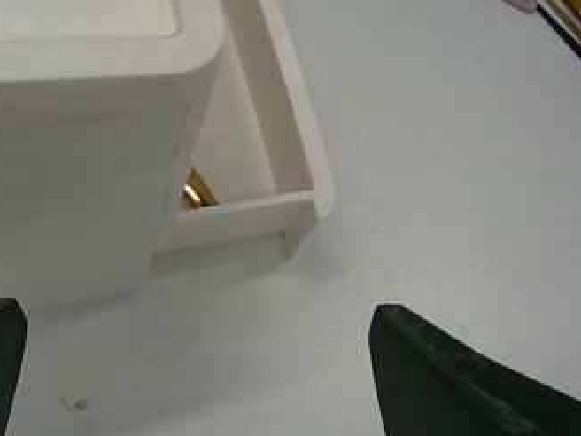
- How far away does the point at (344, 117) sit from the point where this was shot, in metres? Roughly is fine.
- 0.53 m
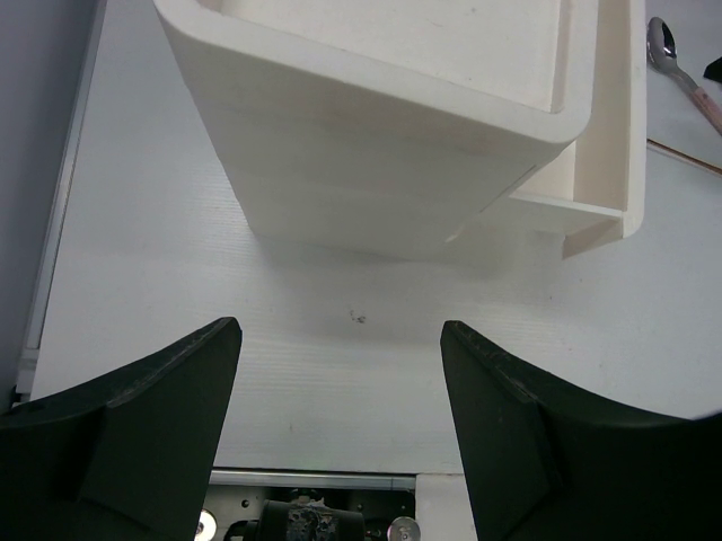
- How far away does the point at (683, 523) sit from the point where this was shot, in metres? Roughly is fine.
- 0.05 m
